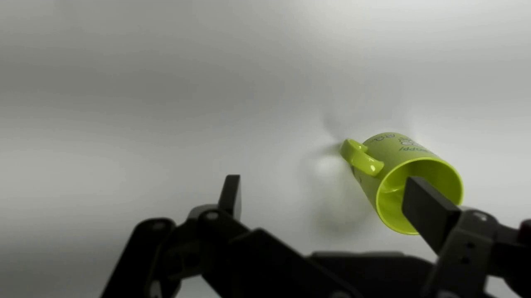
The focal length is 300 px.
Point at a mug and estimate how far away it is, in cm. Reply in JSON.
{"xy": [394, 150], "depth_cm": 32.2}
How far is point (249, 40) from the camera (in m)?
0.34
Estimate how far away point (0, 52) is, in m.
0.35
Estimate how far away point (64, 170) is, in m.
0.40
